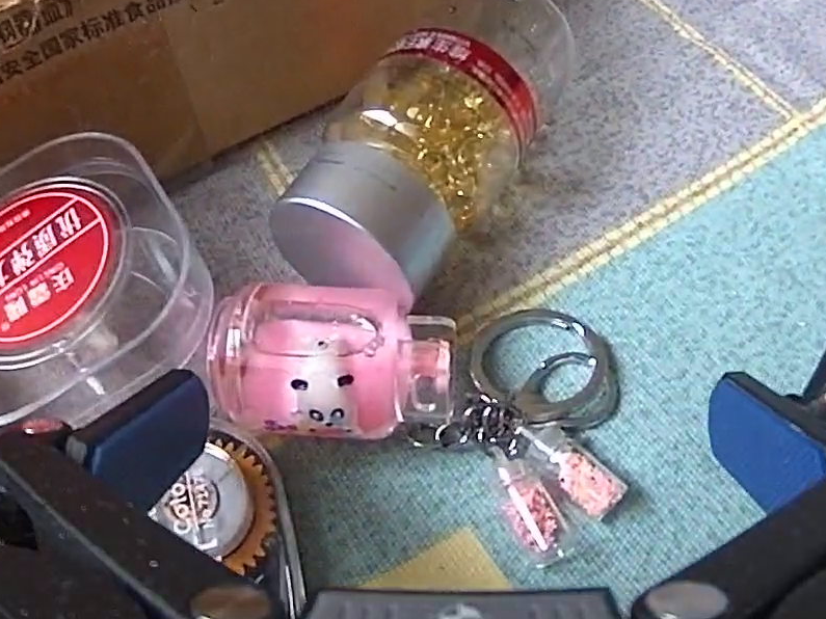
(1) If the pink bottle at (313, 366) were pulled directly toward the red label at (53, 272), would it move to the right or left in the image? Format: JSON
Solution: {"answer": "left"}
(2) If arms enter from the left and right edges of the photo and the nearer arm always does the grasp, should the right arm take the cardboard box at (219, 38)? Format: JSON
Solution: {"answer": "no"}
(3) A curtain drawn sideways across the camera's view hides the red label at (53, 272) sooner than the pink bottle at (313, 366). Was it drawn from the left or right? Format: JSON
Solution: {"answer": "left"}
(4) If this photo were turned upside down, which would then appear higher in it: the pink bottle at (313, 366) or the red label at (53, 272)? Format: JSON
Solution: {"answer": "the pink bottle"}
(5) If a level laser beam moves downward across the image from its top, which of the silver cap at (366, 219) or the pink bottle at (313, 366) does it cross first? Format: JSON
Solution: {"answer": "the silver cap"}
